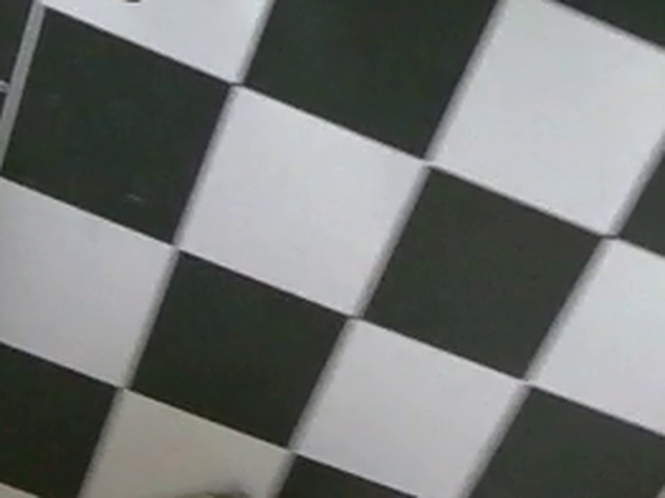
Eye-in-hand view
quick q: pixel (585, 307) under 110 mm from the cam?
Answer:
No
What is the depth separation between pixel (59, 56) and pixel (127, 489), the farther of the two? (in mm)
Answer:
48 mm
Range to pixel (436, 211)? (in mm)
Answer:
197 mm
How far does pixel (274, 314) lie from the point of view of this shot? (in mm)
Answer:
214 mm
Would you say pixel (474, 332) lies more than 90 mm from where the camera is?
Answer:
Yes
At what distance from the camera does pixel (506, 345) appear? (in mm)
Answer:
209 mm
